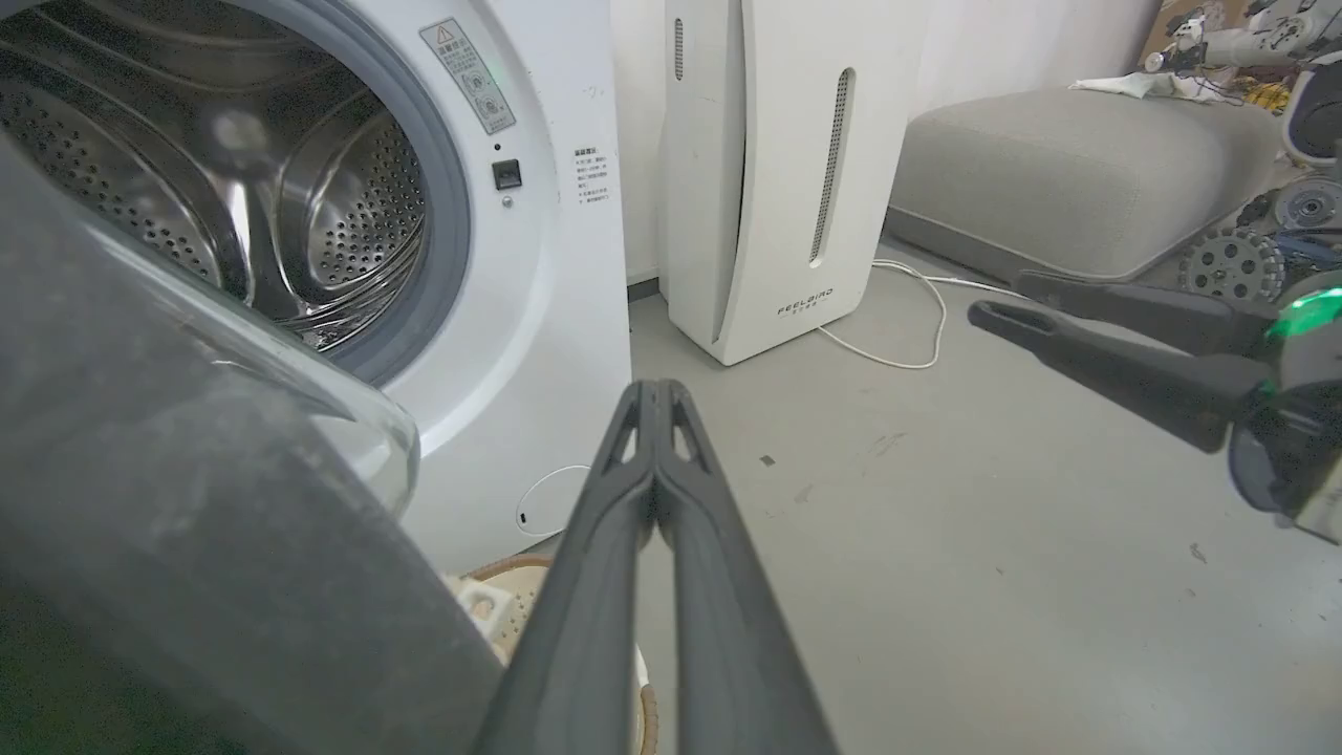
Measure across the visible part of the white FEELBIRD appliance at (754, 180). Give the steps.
Actual size ≈ 40.8 cm
Edges: (664, 178), (891, 184)
Size in the image = √((891 − 664)² + (184 − 178)²) = 227 px
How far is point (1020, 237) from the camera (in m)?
1.059
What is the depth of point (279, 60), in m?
0.548
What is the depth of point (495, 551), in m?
0.624
